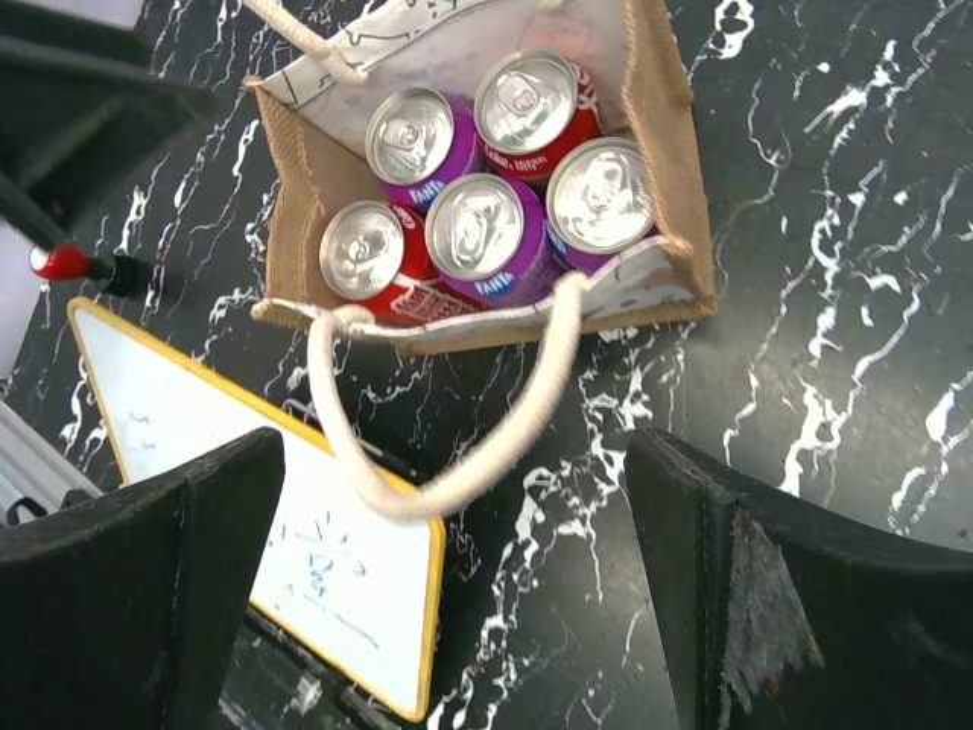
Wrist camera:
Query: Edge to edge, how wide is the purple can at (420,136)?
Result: Approx. 6.1 centimeters
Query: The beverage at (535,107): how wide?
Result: Approx. 6.1 centimeters
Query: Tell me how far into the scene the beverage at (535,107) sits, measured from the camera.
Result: Approx. 29.0 centimeters
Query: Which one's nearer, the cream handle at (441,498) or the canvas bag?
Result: The cream handle
